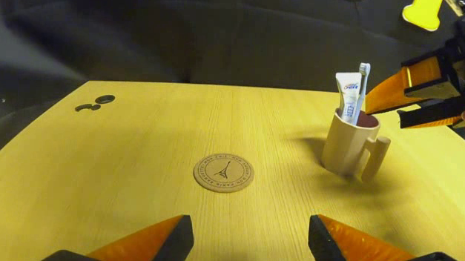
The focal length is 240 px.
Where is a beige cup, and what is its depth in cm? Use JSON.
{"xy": [352, 140], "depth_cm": 32.6}
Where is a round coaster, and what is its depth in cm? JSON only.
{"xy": [223, 170], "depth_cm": 32.9}
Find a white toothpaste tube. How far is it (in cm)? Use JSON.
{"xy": [348, 78], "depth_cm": 33.5}
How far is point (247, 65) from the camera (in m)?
0.61
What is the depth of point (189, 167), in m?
0.33
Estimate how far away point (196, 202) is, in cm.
26.6
